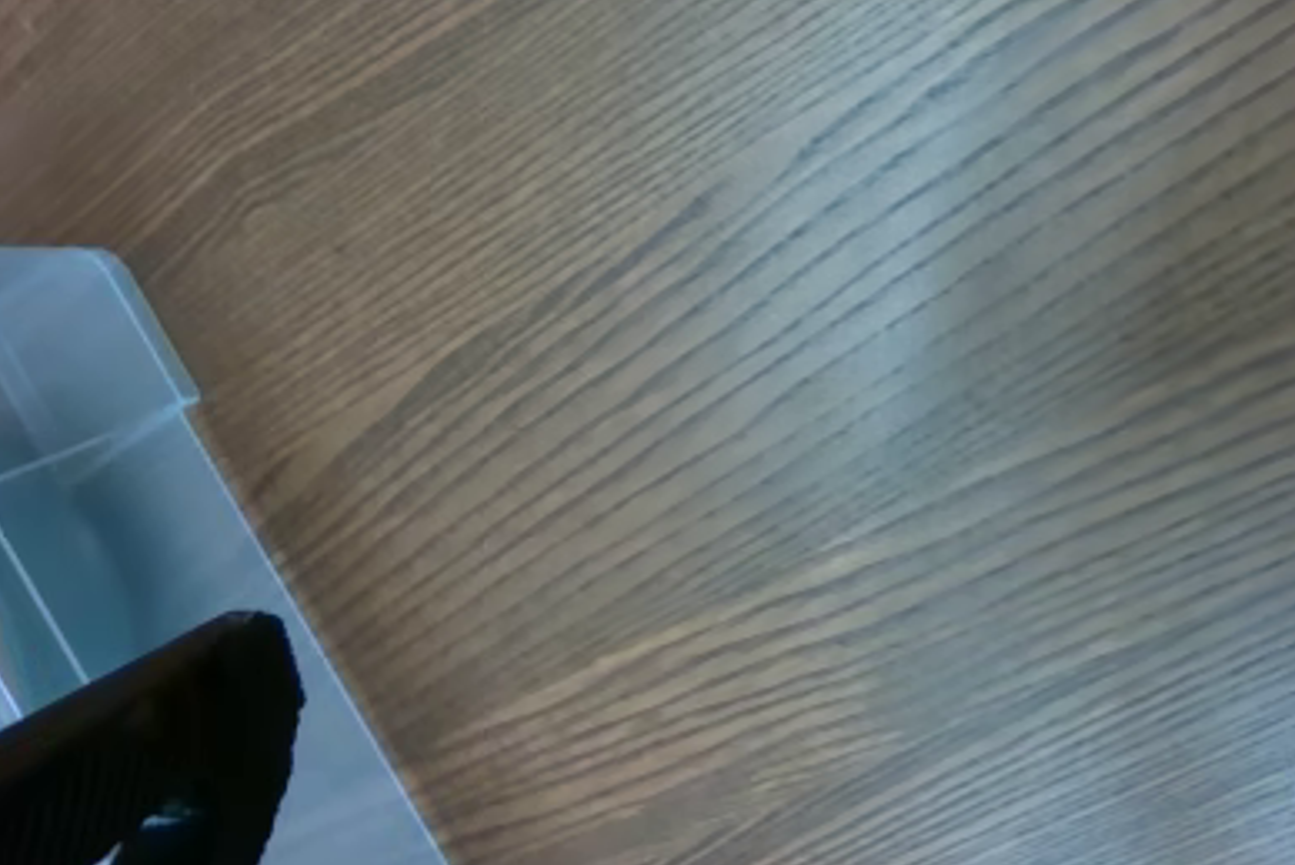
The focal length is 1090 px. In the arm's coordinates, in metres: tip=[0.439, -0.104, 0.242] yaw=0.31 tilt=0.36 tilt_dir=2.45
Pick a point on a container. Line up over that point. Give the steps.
Container: at (51, 385)
Where the gripper would land: (958, 298)
Gap right in the picture: about -0.341 m
Gap up in the picture: about -0.046 m
Picture right, in the arm's axes = (cos(yaw), sin(yaw)) = (cos(0.31), sin(0.31)) = (0.952, 0.305)
Picture up, in the arm's axes = (-sin(yaw), cos(yaw)) = (-0.305, 0.952)
Move = gap right * picture right + gap up * picture up = -0.341 * (0.952, 0.305) + (-0.046) * (-0.305, 0.952) = (-0.311, -0.148) m
Target = tip + move = (0.439, -0.104) + (-0.311, -0.148) = (0.128, -0.252) m
Distance to move = sqrt((-0.311)^2 + (-0.148)^2) = 0.344 m
Lined up before the move (within 0.02 m)? 0.344 >= 0.02, so no
